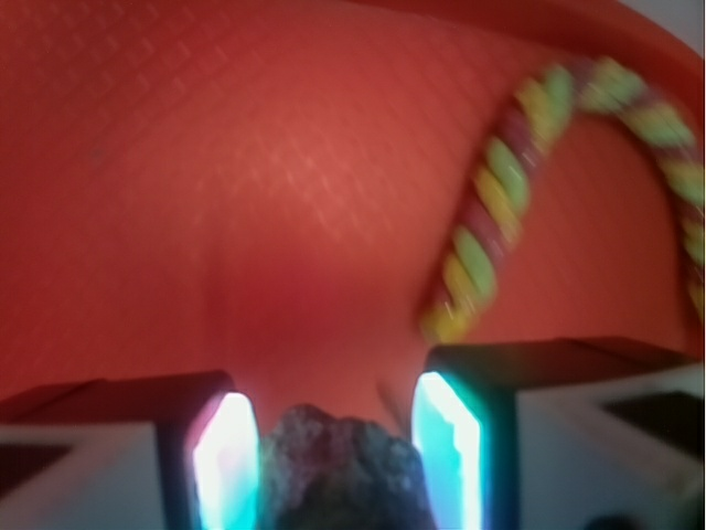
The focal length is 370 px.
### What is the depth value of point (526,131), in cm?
10.9 centimeters

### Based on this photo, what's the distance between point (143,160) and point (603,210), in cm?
16.5 centimeters

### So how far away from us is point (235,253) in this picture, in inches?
4.8 inches

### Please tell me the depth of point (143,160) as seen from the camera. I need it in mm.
114 millimeters

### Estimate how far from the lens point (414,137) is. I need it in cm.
11.9 centimeters

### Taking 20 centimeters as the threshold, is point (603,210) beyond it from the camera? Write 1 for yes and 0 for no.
0

